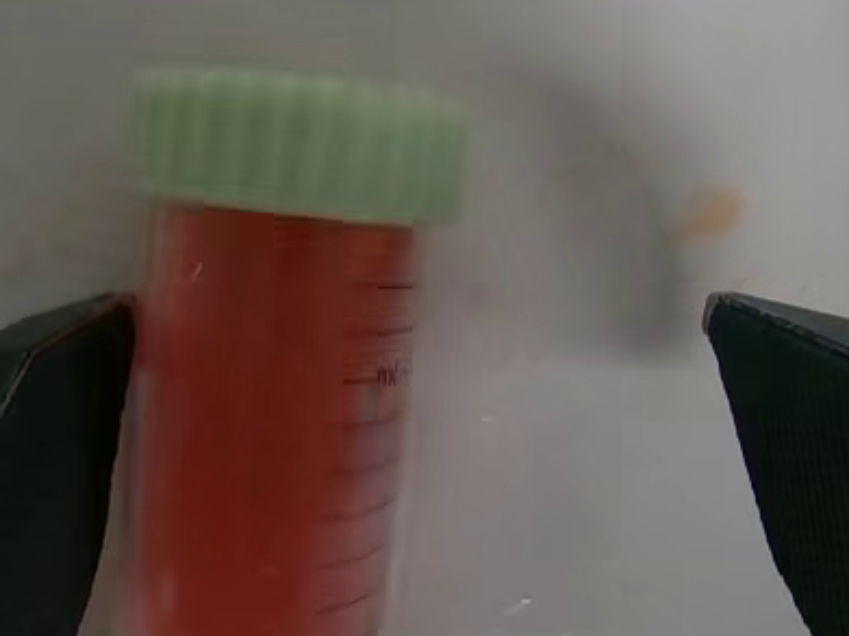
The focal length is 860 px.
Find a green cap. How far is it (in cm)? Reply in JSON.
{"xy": [252, 140], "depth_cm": 8.2}
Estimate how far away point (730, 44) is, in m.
0.11
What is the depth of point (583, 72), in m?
0.11
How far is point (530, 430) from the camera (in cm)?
11.1
